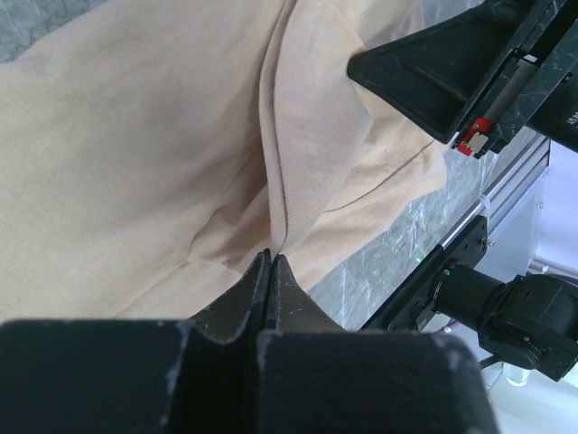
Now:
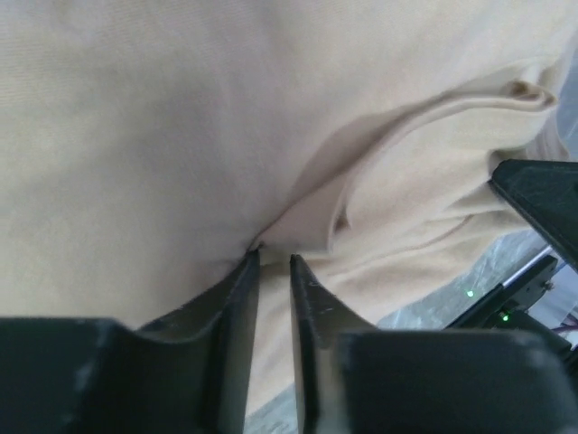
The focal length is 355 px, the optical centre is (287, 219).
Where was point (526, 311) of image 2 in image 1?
[470, 266]
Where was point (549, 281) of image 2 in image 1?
[486, 239]
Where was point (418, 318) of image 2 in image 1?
[366, 280]
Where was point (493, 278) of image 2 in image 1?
[429, 239]
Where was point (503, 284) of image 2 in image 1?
[442, 245]
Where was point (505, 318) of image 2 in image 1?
[448, 273]
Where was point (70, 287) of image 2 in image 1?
[63, 261]
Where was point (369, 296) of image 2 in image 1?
[306, 256]
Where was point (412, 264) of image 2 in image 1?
[337, 227]
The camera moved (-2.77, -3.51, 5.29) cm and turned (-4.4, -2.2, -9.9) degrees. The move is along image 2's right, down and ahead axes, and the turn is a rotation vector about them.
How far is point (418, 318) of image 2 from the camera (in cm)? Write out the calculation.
In image 1: (366, 280)
Lens distortion: small
With the camera's turn undone = (366, 280) rotated by (4.4, 2.2, 9.9) degrees = (370, 267)
Shift in y = 267 - 318 = -51 px
Pixels from centre = 267 - 219 = 48 px
Depth = (focal length * move down - pixels from centre * move ahead) / shift = (355 * (-3.51) - 48 * 5.29) / (-51) = (-1246.05 - 253.92) / (-51) = -1499.97 / (-51) = 29.4 cm
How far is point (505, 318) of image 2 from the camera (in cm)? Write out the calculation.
In image 1: (448, 273)
Lens distortion: small
With the camera's turn undone = (448, 273) rotated by (4.4, 2.2, 9.9) degrees = (453, 274)
Shift in x = 453 - 505 = -52 px
Pixels from centre = 453 - 287 = 166 px
Depth = (focal length * move right - pixels from centre * move ahead) / shift = (355 * (-2.77) - 166 * 5.29) / (-52) = (-983.35 - 878.14) / (-52) = -1861.49 / (-52) = 35.8 cm
